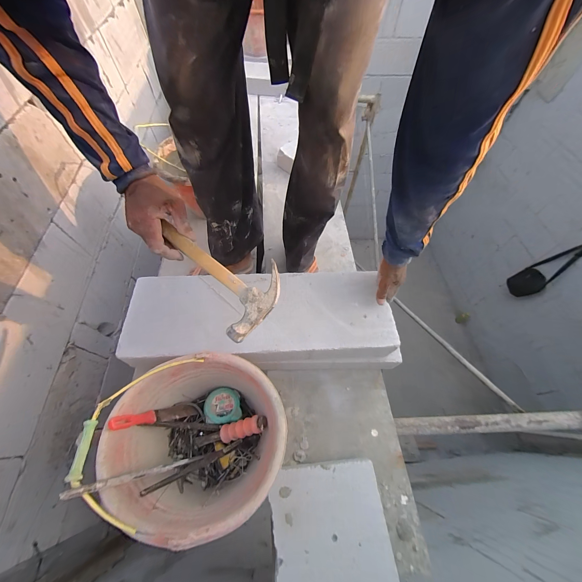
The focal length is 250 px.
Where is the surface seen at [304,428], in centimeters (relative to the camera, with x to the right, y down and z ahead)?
(3.3, 32.7, 58.2)

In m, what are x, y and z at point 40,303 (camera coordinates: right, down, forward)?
(-0.716, 0.036, 0.703)

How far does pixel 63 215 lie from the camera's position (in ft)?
2.642

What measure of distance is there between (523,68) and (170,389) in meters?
0.638

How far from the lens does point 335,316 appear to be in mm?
567

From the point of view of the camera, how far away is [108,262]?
1.007 metres

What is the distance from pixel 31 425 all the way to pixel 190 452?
1.608 ft

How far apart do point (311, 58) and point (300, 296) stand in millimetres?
420

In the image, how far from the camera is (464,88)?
18.8 centimetres

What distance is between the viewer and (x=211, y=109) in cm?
40.8

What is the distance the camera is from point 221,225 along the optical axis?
630 mm

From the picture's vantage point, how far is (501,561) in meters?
0.622

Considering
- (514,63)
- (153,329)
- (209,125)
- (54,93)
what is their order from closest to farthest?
1. (514,63)
2. (54,93)
3. (209,125)
4. (153,329)

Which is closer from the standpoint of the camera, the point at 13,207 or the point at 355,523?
the point at 355,523

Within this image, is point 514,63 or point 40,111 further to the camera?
point 40,111

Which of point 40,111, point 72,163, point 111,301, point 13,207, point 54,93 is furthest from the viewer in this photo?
point 111,301

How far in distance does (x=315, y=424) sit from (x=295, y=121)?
143.9 cm

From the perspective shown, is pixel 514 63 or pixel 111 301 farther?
pixel 111 301

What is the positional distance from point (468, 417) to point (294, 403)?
476mm

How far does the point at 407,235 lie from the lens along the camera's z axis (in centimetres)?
40.1

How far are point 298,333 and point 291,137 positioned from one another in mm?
1193

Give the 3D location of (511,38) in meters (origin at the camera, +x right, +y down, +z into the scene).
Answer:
(0.144, -0.165, 0.161)

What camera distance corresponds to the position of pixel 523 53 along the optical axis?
167 mm
